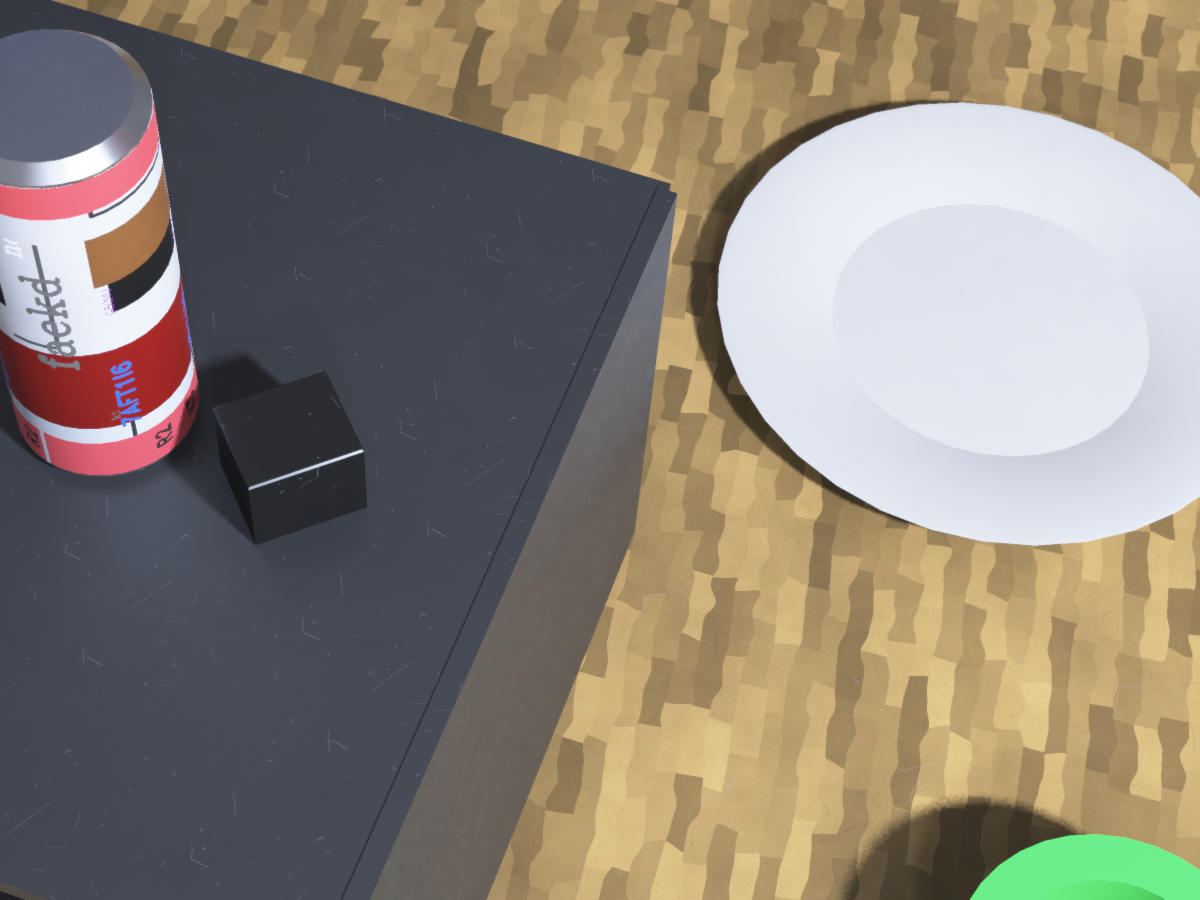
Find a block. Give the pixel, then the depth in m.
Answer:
[291,457], 0.618 m

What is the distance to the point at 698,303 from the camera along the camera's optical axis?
955mm

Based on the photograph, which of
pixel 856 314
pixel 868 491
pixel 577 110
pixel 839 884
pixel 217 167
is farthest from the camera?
pixel 577 110

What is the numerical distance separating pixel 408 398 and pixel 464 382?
0.059ft

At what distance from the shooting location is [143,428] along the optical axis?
0.629 m

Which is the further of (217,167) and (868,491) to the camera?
(868,491)

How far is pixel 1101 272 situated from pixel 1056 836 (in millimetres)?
271

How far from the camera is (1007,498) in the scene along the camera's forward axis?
2.928 feet

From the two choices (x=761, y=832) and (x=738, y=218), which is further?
(x=738, y=218)

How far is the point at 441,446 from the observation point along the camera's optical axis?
0.659m

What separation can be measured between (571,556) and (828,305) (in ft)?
0.847

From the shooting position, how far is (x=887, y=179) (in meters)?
0.989

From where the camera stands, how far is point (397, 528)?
0.642 meters

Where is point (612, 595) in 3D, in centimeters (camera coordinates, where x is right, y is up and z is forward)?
(0.5, -5.7, 87.0)

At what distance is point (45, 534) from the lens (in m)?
0.634

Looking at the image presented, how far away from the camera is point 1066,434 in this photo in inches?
36.28

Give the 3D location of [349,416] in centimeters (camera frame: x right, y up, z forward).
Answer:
(-7.5, 1.0, 66.3)

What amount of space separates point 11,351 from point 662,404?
371 millimetres
